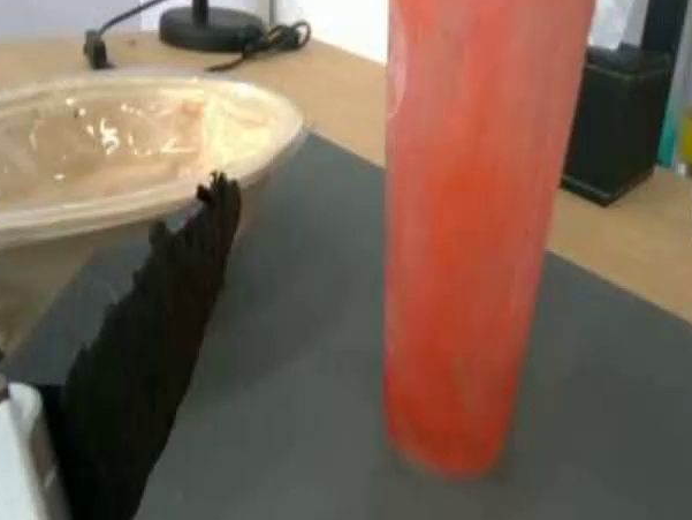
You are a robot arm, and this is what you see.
Q: farther from camera: point x=427, y=148 or point x=39, y=387?
A: Point x=427, y=148
Q: Tell me how far it is between point x=287, y=446 and point x=203, y=408. (Unit: centimeters) No need to be exact.
A: About 4 cm
Q: Tell me the distance between the camera and point x=256, y=359. (Unit: centimeters) No need to be exact.
A: About 30 cm
Q: What depth would a depth sensor at the camera report for point x=287, y=446 (centimeters)? No need to be exact.
A: About 26 cm
Q: Do you think point x=177, y=351 or point x=256, y=283 is closer to the camera?
A: Point x=177, y=351
Q: i need the depth for point x=203, y=408
(Unit: centimeters) No need to be exact.
A: About 28 cm
